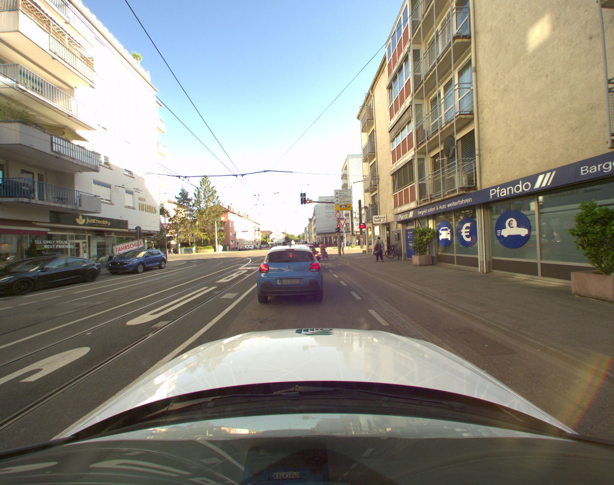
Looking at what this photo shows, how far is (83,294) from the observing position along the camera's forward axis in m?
8.07

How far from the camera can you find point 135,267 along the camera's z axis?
14898mm

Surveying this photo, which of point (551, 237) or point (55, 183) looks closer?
point (551, 237)

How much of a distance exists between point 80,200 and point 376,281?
18.0 m

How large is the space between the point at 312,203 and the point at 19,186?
1895cm

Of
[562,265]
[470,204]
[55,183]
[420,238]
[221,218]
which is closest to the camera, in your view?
[562,265]

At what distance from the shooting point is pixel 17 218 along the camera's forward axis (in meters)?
12.1

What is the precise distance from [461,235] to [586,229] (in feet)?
17.0

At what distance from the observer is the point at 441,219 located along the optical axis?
37.3ft

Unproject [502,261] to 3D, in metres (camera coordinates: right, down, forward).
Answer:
(6.35, 0.67, 7.63)

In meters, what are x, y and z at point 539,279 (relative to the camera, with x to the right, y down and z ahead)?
(6.36, 1.06, 6.40)

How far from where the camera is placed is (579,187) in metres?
6.15

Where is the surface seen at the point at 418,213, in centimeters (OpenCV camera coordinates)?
(553, -138, 1180)

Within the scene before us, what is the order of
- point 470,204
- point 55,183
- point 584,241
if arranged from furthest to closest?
point 55,183, point 470,204, point 584,241

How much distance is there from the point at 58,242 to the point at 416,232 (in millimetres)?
21732

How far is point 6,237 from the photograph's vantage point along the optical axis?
40.3 feet

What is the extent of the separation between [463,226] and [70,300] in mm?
13977

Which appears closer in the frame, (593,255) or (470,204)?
(593,255)

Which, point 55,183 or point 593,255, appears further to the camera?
point 55,183

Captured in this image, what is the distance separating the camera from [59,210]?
13693 mm

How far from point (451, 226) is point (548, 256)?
4.08 m

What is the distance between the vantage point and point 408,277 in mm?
8393

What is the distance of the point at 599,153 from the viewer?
5000 mm
